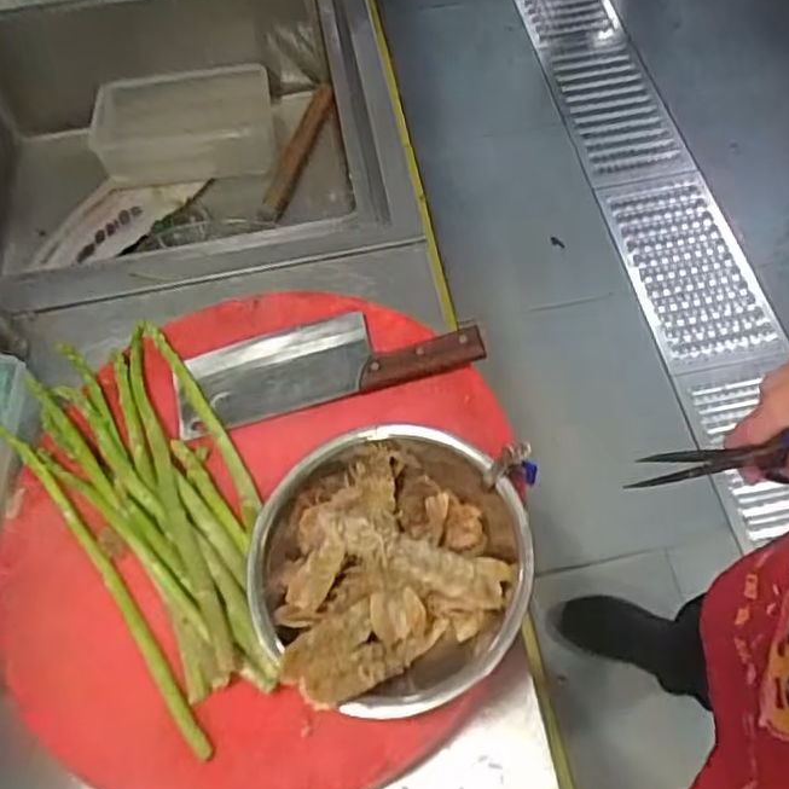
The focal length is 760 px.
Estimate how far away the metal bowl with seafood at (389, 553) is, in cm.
59.1
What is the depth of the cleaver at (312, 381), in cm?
72.8
